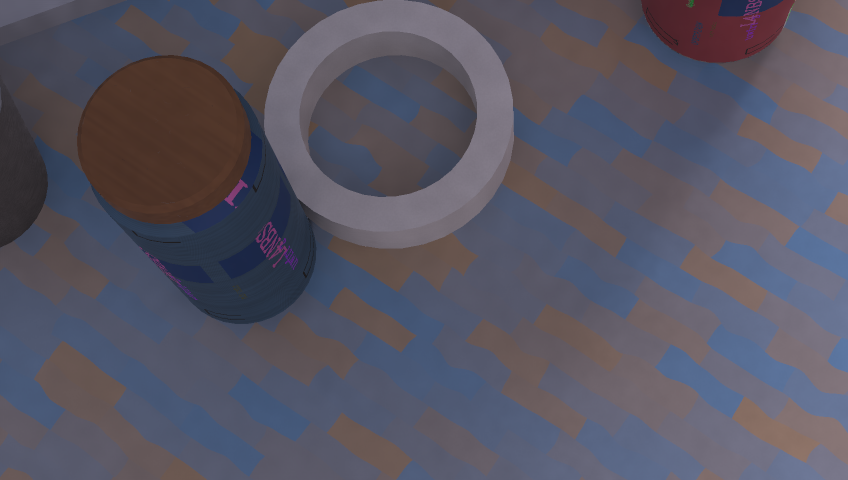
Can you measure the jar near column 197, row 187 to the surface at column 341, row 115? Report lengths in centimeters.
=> 17.2 cm
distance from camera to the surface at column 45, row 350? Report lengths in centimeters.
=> 57.6 cm
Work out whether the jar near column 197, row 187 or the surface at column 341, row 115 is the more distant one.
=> the surface at column 341, row 115
